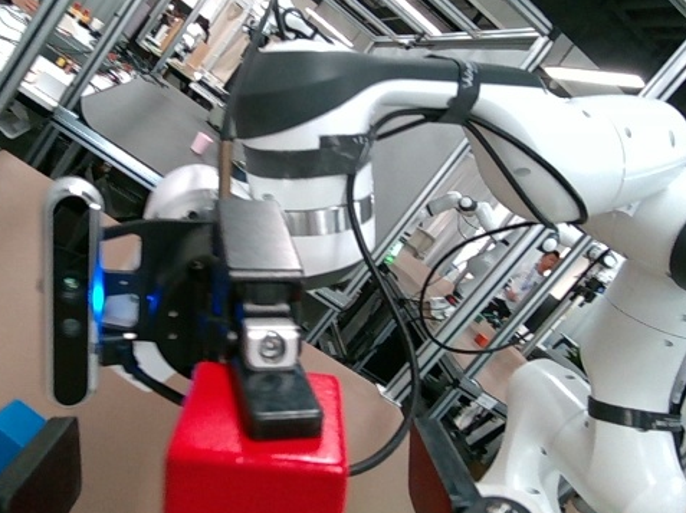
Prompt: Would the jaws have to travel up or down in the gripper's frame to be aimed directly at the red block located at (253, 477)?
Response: down

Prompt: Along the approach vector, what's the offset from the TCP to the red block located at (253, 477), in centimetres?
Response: 0.9

